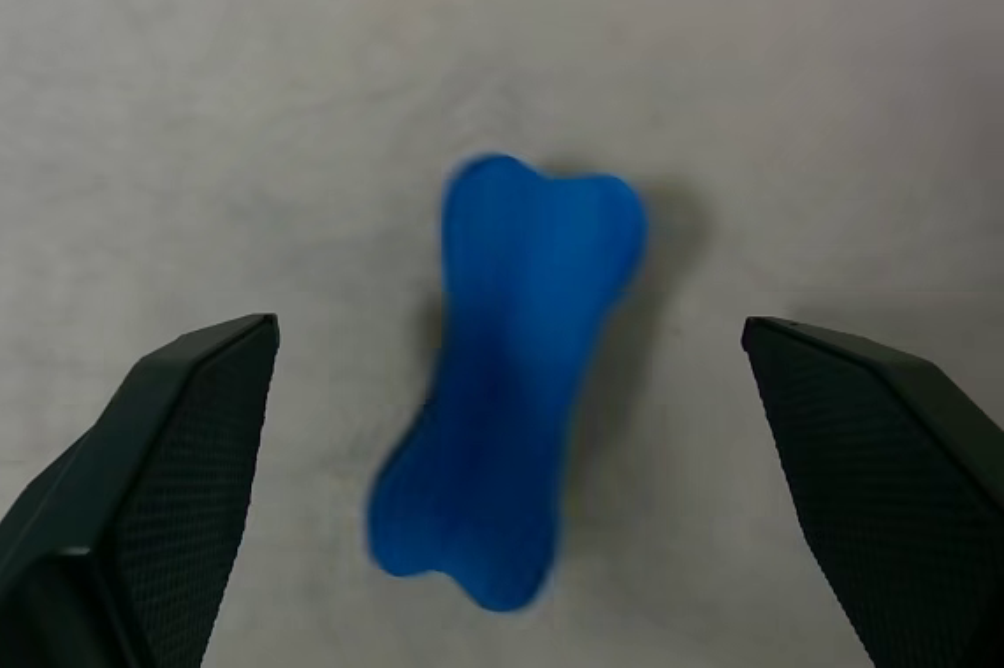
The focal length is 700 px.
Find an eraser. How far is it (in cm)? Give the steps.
Position in the image: (510, 377)
Opposite edges: (455, 579), (556, 177)
Size in the image = sqrt((556 - 455)^2 + (579 - 177)^2) = 414 px
Real size ≈ 6.6 cm
Depth = focal length * real size / size in the image = 700 * 6.6 / 414 = 11.2 cm
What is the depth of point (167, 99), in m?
0.15
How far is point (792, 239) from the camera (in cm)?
11.5
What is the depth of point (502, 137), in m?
0.13
